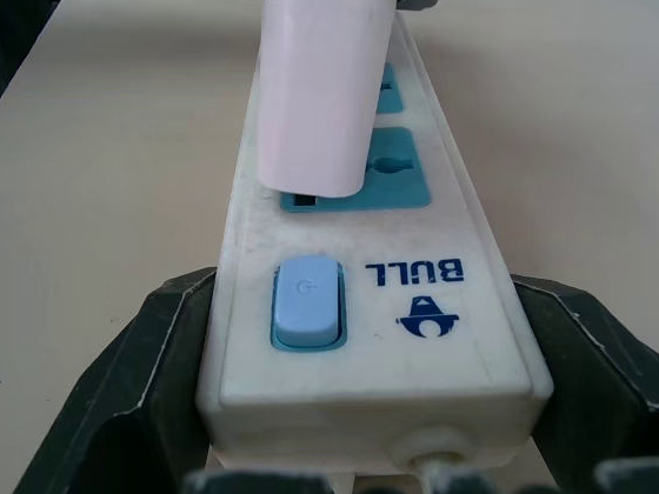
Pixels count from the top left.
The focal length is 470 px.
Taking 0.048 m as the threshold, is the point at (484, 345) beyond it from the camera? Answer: yep
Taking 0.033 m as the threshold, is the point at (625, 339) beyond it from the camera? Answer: yep
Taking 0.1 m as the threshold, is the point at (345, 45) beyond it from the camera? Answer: nope
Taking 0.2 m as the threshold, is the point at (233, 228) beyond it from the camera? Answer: nope
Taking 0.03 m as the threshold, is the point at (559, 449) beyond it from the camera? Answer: yep
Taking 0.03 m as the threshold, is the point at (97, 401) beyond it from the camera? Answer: yep
